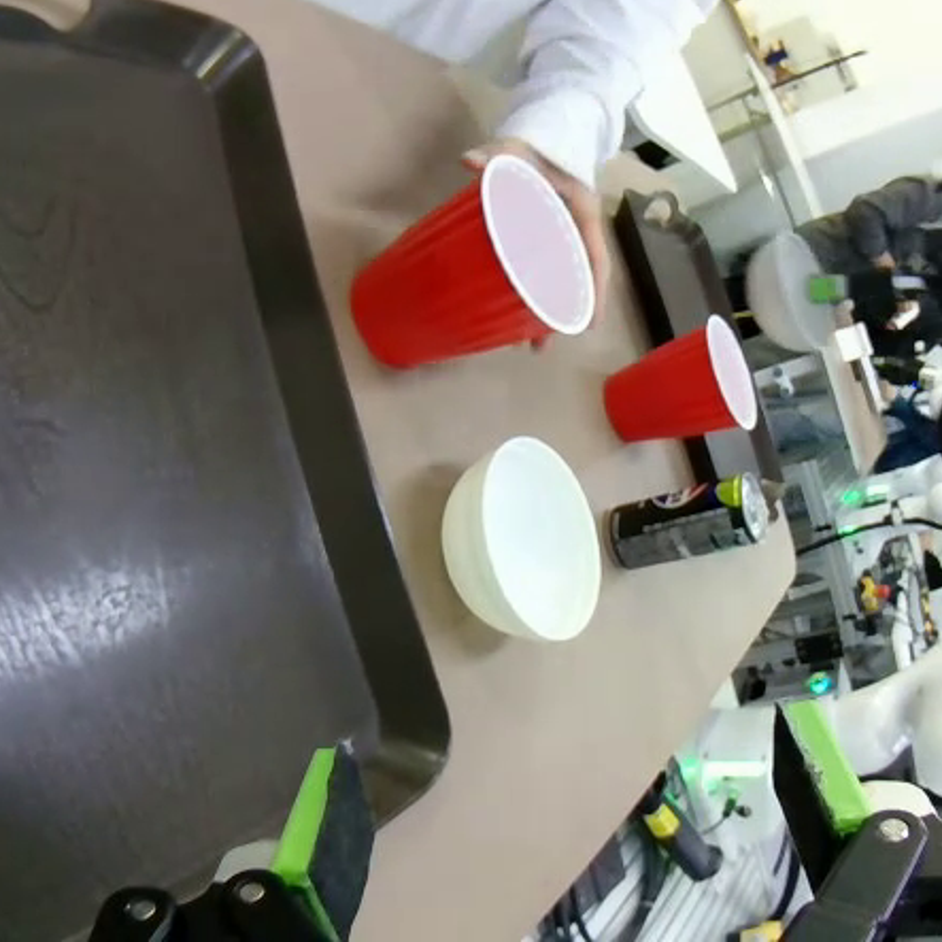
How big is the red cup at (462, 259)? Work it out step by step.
True size: about 12.4 cm
Endpoints: (354, 281), (579, 236)
Size in pixels = sqrt((579 - 354)^2 + (281 - 236)^2) = 229 px
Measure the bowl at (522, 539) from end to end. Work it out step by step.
True size: about 10.4 cm
Endpoints: (502, 445), (537, 639)
Size in pixels = sqrt((537 - 502)^2 + (639 - 445)^2) = 197 px
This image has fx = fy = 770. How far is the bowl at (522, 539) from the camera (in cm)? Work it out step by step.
Depth = focal length * true size / size in pixels = 770 * 10.4 / 197 = 40.6 cm
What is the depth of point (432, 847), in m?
0.346
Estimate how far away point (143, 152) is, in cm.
30.6
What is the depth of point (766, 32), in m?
3.206
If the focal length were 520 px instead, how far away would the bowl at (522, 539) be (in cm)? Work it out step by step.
Depth = focal length * true size / size in pixels = 520 * 10.4 / 197 = 27.5 cm
